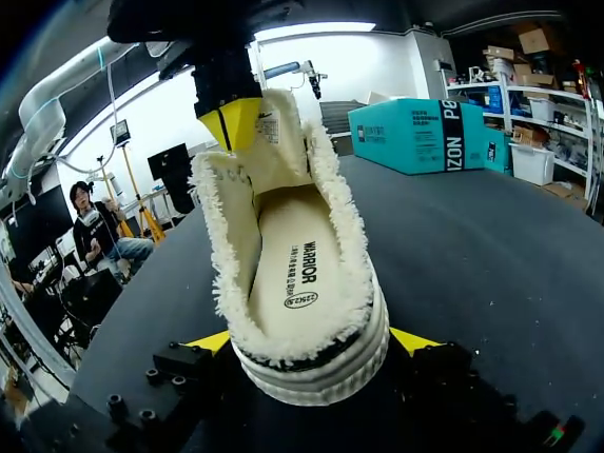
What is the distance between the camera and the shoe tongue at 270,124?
Looks like 141 mm.
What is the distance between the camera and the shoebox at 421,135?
Looks like 339 mm.
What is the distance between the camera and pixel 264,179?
Looks like 159 mm.
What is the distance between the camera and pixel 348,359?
Looks like 58 mm.
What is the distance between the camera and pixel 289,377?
Looks like 57 mm.
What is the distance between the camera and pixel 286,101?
Looks like 133 mm.
